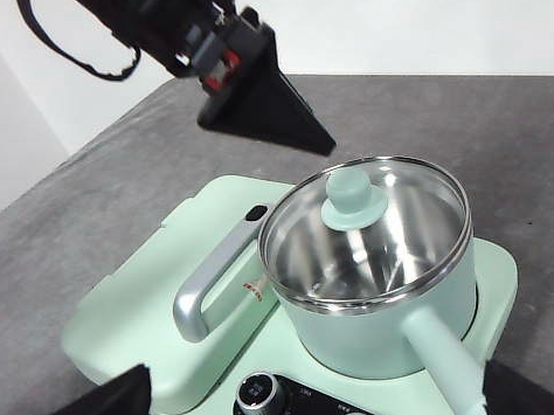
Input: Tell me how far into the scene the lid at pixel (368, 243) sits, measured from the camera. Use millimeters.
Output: 362
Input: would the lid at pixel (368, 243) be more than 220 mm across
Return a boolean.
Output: false
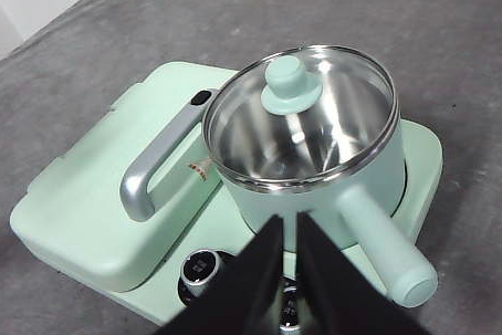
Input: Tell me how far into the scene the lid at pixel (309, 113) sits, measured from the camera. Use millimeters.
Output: 373
